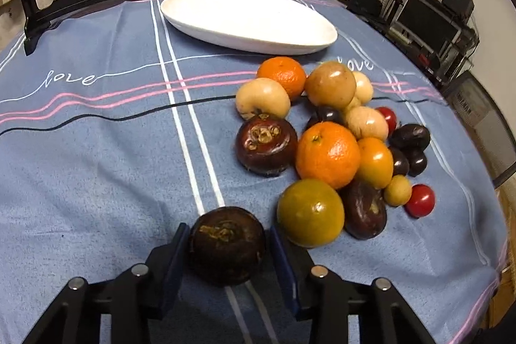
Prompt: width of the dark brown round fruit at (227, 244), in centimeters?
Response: It measures about 3.9 centimeters.

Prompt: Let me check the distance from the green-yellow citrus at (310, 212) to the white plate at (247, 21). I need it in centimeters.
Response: They're about 30.4 centimeters apart.

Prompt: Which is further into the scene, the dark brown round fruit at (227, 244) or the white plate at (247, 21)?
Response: The more distant is the white plate.

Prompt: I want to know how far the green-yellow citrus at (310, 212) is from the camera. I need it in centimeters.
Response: It's roughly 10.9 centimeters from the lens.

